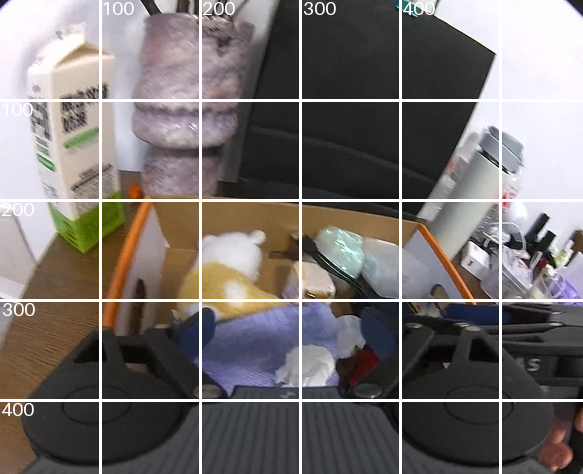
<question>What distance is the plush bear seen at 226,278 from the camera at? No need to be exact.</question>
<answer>20 cm</answer>
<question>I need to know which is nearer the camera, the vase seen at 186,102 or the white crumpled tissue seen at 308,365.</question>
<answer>the white crumpled tissue</answer>
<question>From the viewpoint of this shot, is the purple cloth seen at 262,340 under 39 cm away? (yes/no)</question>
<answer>yes</answer>
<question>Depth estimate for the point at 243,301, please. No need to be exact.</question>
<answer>20 cm</answer>
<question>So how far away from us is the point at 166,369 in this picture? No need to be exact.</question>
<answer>6 cm</answer>
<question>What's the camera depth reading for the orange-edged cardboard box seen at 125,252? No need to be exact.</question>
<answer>18 cm</answer>
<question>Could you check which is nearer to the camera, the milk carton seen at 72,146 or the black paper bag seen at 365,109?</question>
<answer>the milk carton</answer>
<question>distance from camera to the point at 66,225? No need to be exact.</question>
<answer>22 cm</answer>
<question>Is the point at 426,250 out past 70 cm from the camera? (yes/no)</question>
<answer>no</answer>
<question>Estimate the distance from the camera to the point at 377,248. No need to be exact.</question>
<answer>28 cm</answer>
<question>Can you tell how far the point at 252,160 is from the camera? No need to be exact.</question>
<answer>30 cm</answer>
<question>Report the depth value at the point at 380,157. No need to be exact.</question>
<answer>31 cm</answer>
